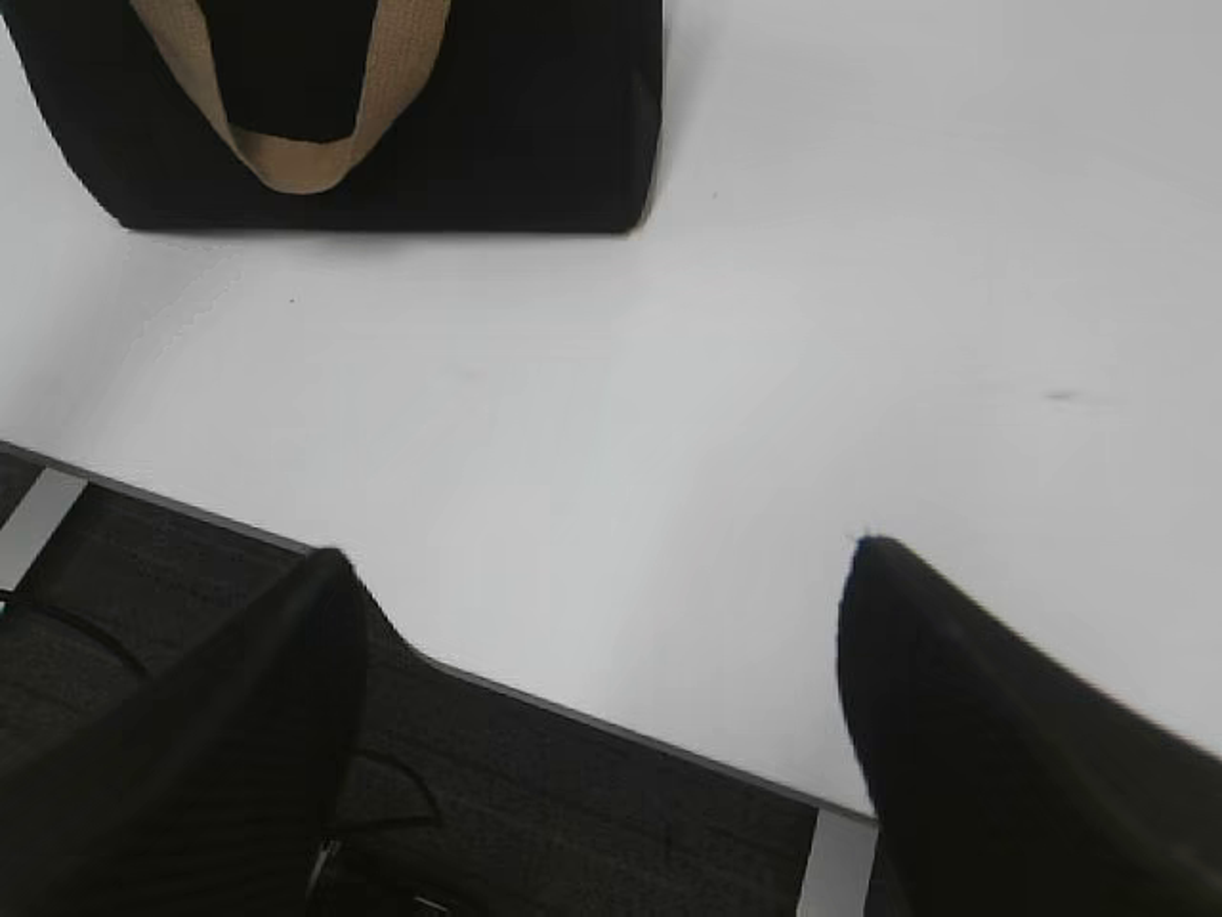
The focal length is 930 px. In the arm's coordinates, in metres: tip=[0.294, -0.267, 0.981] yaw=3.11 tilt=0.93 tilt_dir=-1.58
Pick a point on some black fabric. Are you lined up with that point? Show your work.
Black fabric: at (527, 134)
Going straight down, the gripper lands at: (622, 818)
Gap right in the picture: about -0.032 m
Gap up in the picture: about 0.258 m
Picture right, in the arm's axes = (cos(yaw), sin(yaw)) = (cos(3.11), sin(3.11)) = (-1.000, 0.032)
Picture up, in the arm's axes = (-sin(yaw), cos(yaw)) = (-0.032, -1.000)
Move = gap right * picture right + gap up * picture up = -0.032 * (-1.000, 0.032) + 0.258 * (-0.032, -1.000) = (0.024, -0.259) m
Goal = tip + move = (0.294, -0.267) + (0.024, -0.259) = (0.318, -0.526) m
Length of the move = sqrt(0.024^2 + (-0.259)^2) = 0.260 m
Lined up (within 0.02 m)? 0.260 >= 0.02, so no
